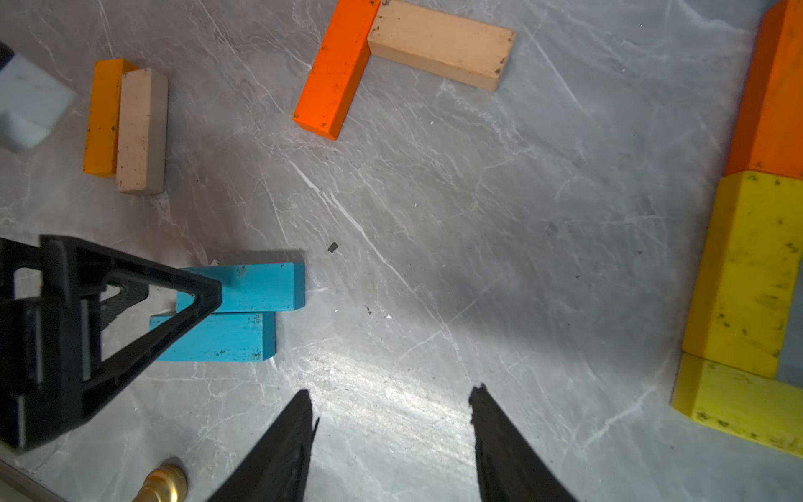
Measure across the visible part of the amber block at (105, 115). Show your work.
Real size ≈ 8.9 cm
Edge pixels: (92, 174), (118, 58)
Size in pixels = √((118 - 92)² + (174 - 58)²) = 119 px
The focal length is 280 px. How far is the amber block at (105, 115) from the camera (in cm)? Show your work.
Distance from the camera = focal length · real size / size in pixels = 280 · 8.9 / 119 = 20.9 cm
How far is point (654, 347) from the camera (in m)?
0.15
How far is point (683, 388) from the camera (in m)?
0.15
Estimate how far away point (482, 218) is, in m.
0.18
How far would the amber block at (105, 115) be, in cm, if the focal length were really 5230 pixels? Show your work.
Distance from the camera = focal length · real size / size in pixels = 5230 · 8.9 / 119 = 391.2 cm
